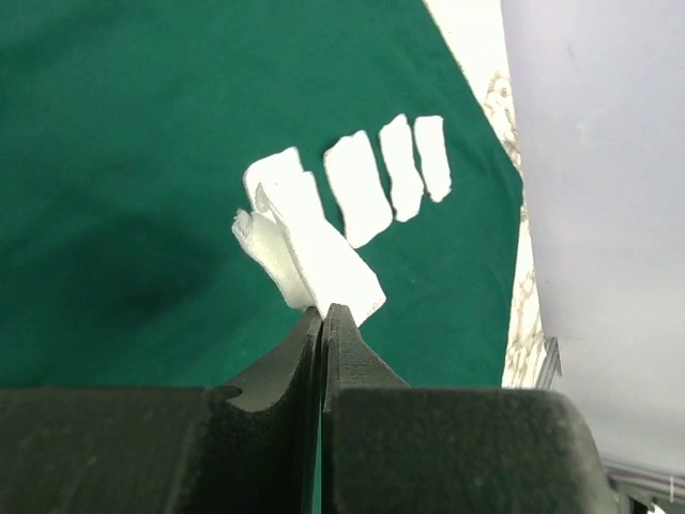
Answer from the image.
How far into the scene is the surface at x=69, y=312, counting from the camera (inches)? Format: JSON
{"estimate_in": 5.7}

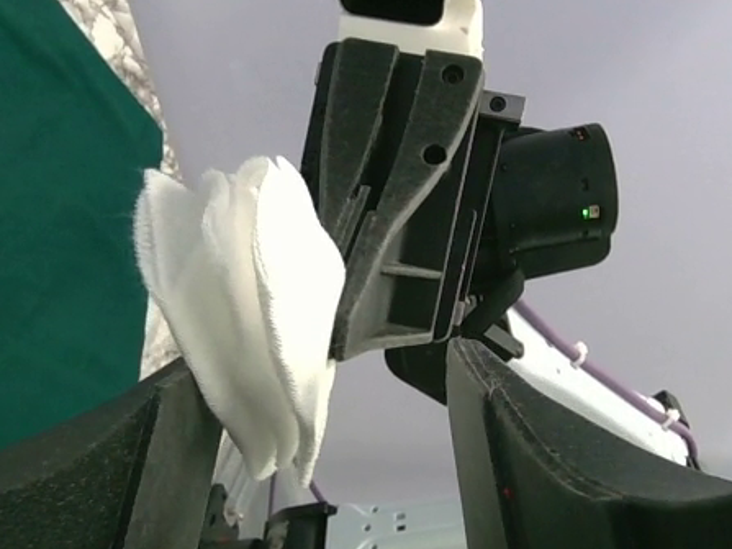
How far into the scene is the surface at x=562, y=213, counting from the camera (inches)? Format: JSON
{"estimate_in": 11.8}

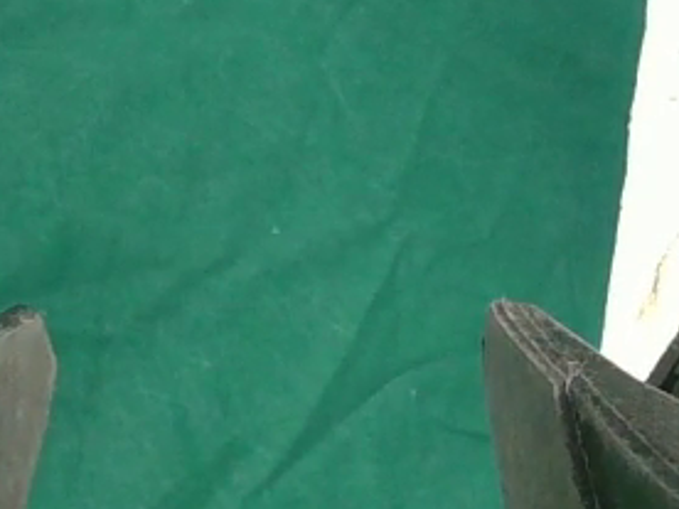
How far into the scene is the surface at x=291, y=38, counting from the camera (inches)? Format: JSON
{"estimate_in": 14.0}

